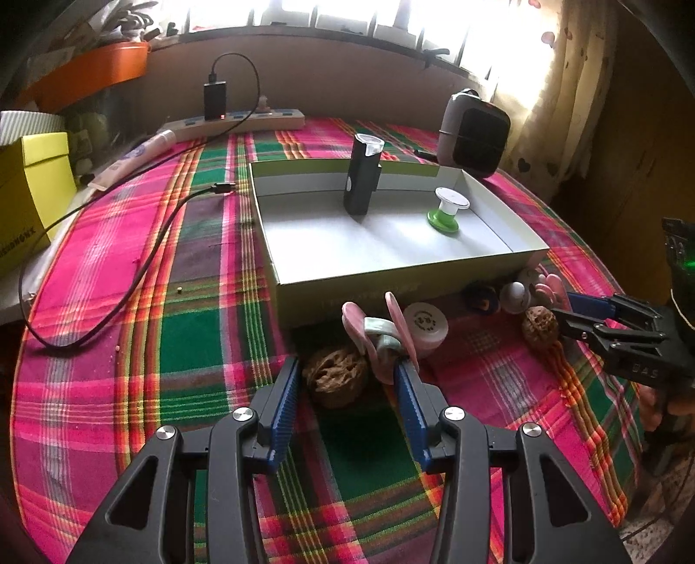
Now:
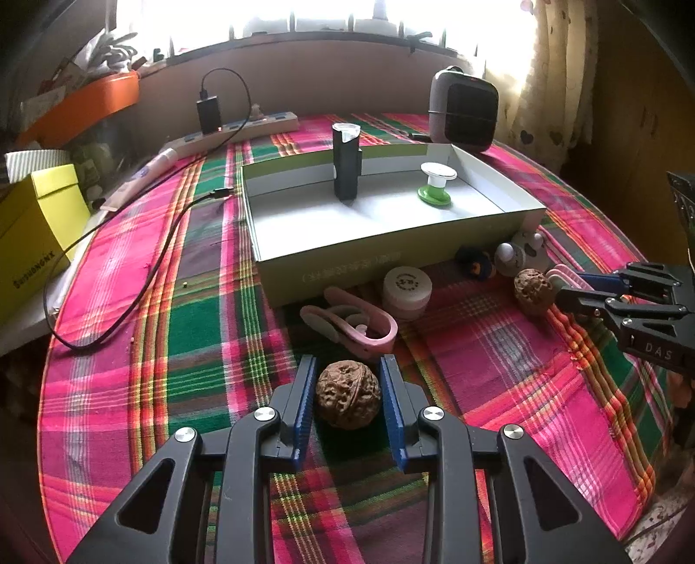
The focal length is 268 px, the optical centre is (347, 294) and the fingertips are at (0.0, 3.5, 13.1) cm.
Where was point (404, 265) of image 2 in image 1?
[422, 301]
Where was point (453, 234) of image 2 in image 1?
[467, 270]
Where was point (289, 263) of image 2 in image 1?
[312, 288]
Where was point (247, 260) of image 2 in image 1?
[250, 270]
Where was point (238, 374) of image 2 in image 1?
[244, 402]
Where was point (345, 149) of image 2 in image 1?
[366, 163]
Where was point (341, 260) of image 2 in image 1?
[362, 288]
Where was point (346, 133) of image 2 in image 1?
[370, 147]
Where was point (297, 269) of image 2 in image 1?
[318, 294]
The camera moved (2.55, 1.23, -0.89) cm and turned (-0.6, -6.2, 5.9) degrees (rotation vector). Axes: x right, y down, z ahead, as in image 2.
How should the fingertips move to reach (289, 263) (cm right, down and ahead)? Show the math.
In image 1: (312, 288)
Lens distortion: small
Corrected for the turn = (312, 288) rotated by (0.6, 6.2, -5.9) degrees = (341, 287)
Shift in x = 341 - 289 = 52 px
Pixels from centre = 341 - 347 = -6 px
Depth = (focal length * move right - pixels from centre * move ahead) / shift = (268 * 2.55 - (-6) * (-0.89)) / 52 = (683.4 - 5.34) / 52 = 678.06 / 52 = 13.0 cm
Right of the camera = (x - centre x) * depth / focal length = (289 - 347) * 13.0 / 268 = -2.8 cm
Down from the camera = (y - centre y) * depth / focal length = (263 - 294) * 13.0 / 268 = -1.5 cm
From the fingertips = (right, down, depth) - fingertips = (-2.8, -1.5, 13.0) - (0.0, 3.5, 13.1) = (-2.8, -5.0, -0.1) cm
Between the fingers? no
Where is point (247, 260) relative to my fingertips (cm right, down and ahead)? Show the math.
In image 1: (250, 270)
Lens distortion: small
Corrected for the turn = (250, 270) rotated by (0.6, 6.2, -5.9) degrees = (280, 276)
Shift in x = 280 - 247 = 33 px
Pixels from centre = 280 - 347 = -67 px
Depth = (focal length * move right - pixels from centre * move ahead) / shift = (268 * 2.55 - (-67) * (-0.89)) / 33 = (683.4 - 59.63) / 33 = 623.77 / 33 = 18.9 cm
Right of the camera ≈ -7.5 cm
Down from the camera ≈ -2.6 cm
From the fingertips = (right, down, depth) - fingertips = (-7.5, -2.6, 18.9) - (0.0, 3.5, 13.1) = (-7.5, -6.1, 5.8) cm
Between the fingers? no
